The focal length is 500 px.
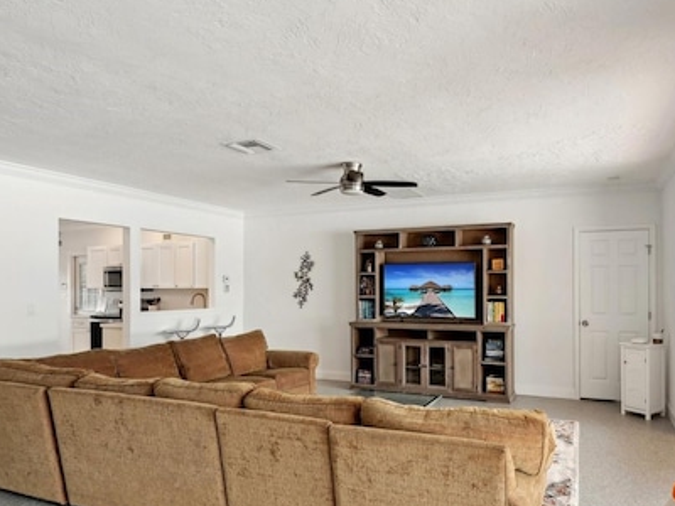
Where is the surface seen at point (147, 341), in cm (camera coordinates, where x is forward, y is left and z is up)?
(633, 228, -110)

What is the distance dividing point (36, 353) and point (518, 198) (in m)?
5.31

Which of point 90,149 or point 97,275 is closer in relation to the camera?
point 90,149

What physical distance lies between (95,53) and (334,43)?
45.8 inches

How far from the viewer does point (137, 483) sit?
9.03 ft

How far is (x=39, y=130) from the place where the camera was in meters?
3.90

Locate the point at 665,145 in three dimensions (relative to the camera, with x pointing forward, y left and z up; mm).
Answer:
(3888, -2662, 865)

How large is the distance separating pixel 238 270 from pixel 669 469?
597 cm

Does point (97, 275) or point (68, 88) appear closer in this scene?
point (68, 88)

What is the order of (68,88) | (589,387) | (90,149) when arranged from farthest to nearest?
(589,387), (90,149), (68,88)

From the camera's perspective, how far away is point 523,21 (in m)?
2.20

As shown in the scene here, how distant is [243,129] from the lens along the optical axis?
12.3 feet

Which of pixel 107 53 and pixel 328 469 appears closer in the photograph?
pixel 328 469

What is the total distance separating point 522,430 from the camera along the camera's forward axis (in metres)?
1.95

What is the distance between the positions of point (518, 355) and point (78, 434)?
182 inches

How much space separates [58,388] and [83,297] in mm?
6407

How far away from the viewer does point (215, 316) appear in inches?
285

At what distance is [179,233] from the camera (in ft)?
21.9

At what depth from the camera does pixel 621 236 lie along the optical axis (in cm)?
535

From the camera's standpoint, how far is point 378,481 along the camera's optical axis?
2.00 metres

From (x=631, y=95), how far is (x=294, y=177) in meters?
3.23

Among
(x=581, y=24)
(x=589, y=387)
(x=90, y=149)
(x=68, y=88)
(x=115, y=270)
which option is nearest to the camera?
(x=581, y=24)

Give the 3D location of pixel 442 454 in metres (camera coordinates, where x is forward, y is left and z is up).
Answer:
(1.87, -0.41, -0.79)
